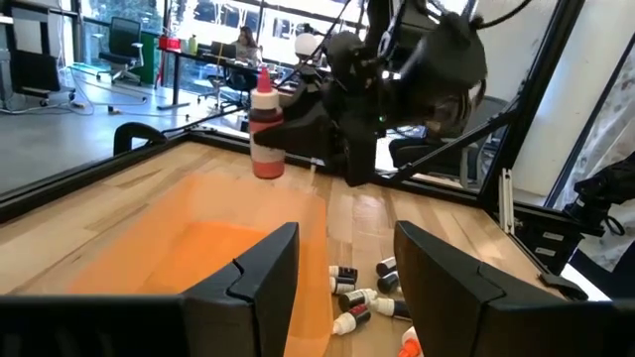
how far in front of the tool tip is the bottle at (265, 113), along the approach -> 8.9 inches.
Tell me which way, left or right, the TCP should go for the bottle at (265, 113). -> Left.
